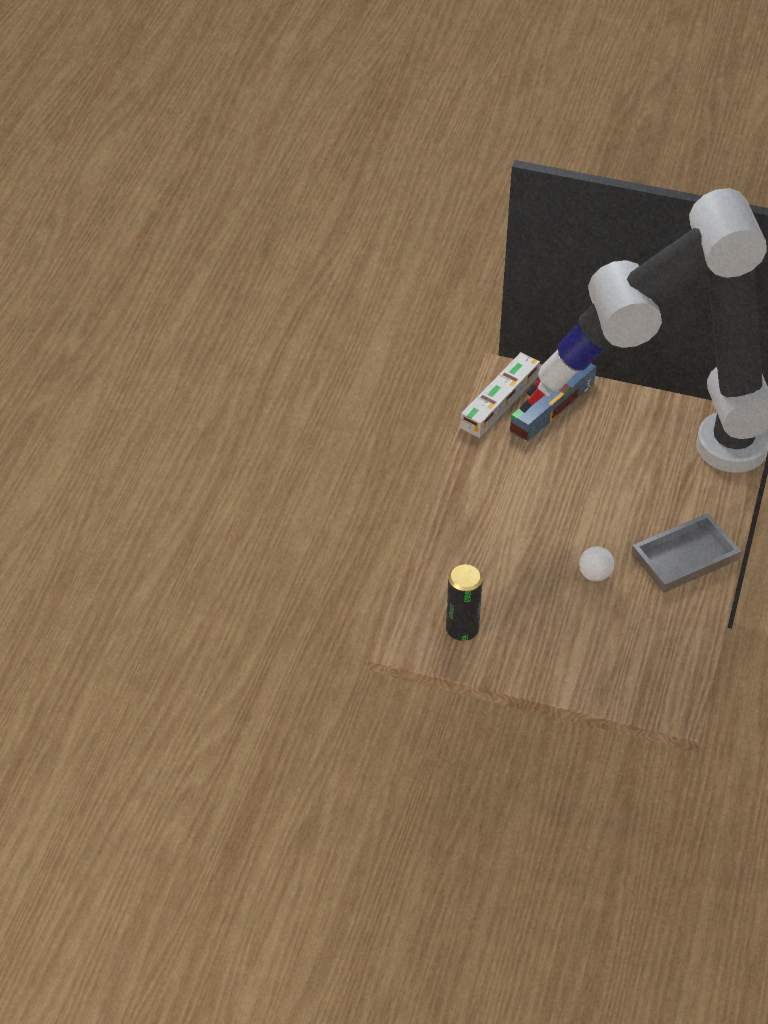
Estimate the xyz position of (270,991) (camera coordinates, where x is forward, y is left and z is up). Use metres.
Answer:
(3.478, 0.209, -0.883)

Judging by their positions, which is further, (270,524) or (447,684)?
(270,524)

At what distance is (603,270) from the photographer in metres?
2.97

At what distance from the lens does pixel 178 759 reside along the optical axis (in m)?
3.82

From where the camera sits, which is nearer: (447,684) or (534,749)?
(447,684)

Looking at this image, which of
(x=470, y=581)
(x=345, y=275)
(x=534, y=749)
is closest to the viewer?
(x=470, y=581)

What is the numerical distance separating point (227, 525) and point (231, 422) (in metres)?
0.32

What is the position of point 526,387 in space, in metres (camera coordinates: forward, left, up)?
(3.370, -0.254, 0.222)

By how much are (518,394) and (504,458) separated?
151 mm

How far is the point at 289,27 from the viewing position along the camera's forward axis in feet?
18.11

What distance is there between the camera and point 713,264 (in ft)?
9.44

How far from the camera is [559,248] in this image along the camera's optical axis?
3.42 m

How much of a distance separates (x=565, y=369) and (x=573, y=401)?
0.34m

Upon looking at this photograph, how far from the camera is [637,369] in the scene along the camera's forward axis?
3.58m

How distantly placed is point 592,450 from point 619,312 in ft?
1.35

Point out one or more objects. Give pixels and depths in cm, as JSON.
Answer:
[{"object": "box", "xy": [499, 395], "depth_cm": 331.0}, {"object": "ball", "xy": [596, 564], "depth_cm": 303.9}]

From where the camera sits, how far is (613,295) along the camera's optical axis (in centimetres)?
293.1

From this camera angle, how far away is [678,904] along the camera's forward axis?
11.822 feet
